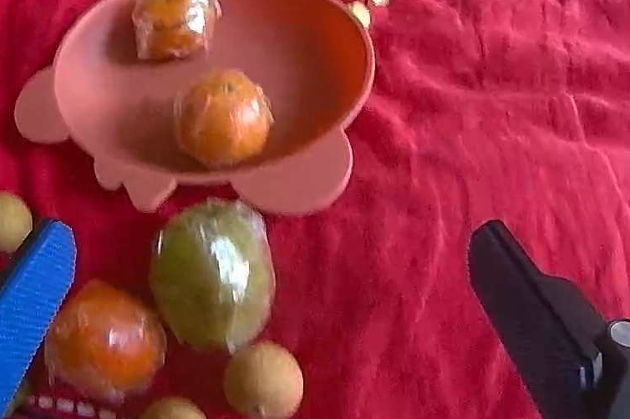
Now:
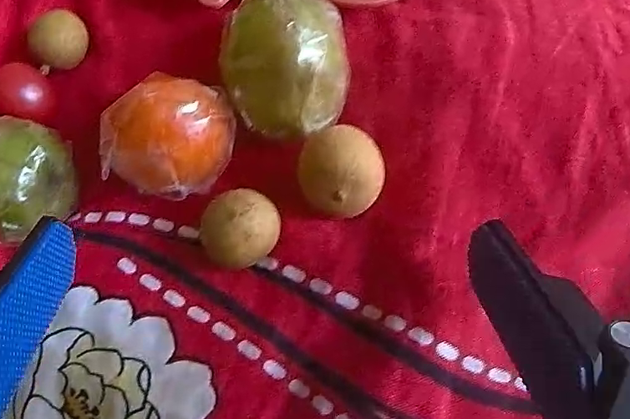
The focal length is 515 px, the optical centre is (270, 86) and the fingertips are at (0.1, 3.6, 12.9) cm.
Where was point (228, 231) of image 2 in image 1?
out of view
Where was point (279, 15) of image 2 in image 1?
[201, 245]
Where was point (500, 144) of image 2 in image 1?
[417, 359]
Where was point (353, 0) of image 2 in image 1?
[281, 209]
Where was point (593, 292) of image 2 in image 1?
out of view
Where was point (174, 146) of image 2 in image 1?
[108, 365]
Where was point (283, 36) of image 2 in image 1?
[205, 268]
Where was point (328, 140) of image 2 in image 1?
[250, 361]
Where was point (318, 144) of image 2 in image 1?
[241, 364]
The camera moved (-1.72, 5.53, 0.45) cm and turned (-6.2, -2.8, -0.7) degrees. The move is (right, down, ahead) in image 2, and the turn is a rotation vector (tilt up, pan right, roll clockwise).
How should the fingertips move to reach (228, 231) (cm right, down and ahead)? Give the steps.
Match in image 1: out of view, so can't triangulate
Depth by eye ≈ 14.0 cm
Right of the camera ≈ -1.2 cm
Down from the camera ≈ 4.1 cm
From the fingertips = (right, down, depth) - fingertips = (-1.2, 4.1, 14.0) - (0.1, 3.6, 12.9) = (-1.3, 0.5, 1.1) cm
Between the fingers? maybe
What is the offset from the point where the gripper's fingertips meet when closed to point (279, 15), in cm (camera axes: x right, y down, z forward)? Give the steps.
Match in image 1: (201, 245)
Lens distortion: small
With the camera's turn undone = (201, 245) rotated by (6.2, 2.8, 0.7) degrees = (226, 184)
Parallax in y = 184 - 15 = 169 px
Pixels from centre = 184 - 86 = 98 px
Depth = (focal length * move down - pixels from centre * move ahead) / parallax = (515 * 5.53 - 98 * 0.45) / 169 = (2847.95 - 44.1) / 169 = 2803.85 / 169 = 16.6 cm
Right of the camera = (x - centre x) * depth / focal length = (279 - 270) * 16.6 / 515 = 0.3 cm
Down from the camera = (y - centre y) * depth / focal length = (15 - 86) * 16.6 / 515 = -2.3 cm
From the fingertips = (right, down, depth) - fingertips = (0.3, -2.3, 16.6) - (0.1, 3.6, 12.9) = (0.2, -5.9, 3.7) cm
Between the fingers? no
